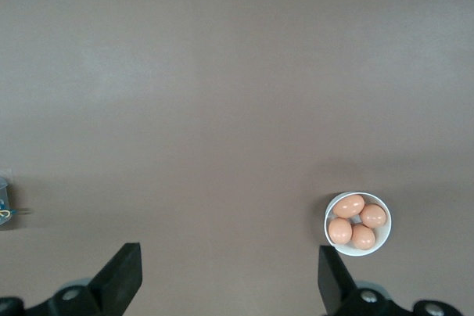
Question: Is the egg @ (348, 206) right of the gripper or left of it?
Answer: Right

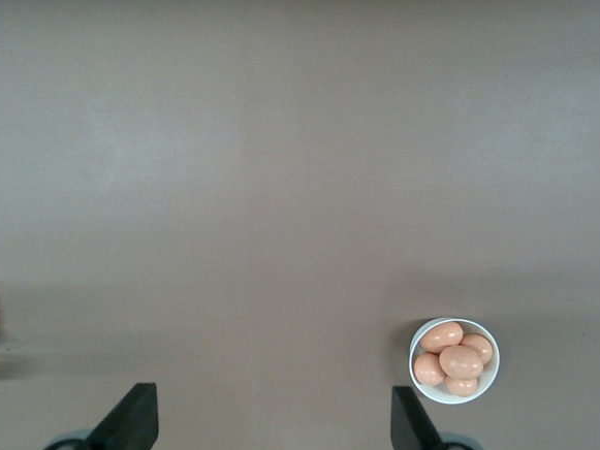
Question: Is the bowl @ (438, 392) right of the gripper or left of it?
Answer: Right

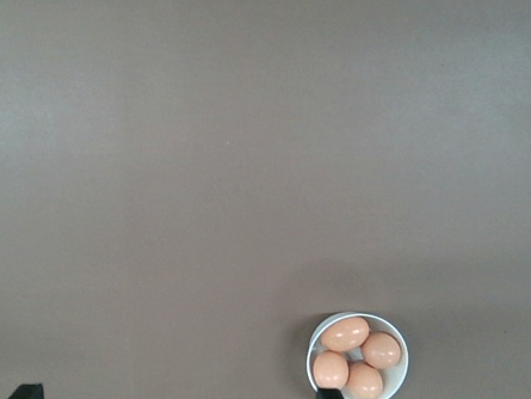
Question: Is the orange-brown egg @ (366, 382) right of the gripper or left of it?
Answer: Right

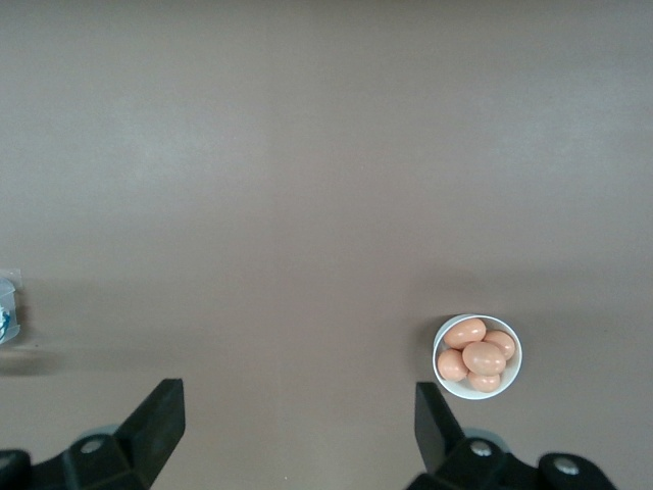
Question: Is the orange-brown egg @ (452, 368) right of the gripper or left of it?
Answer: Right

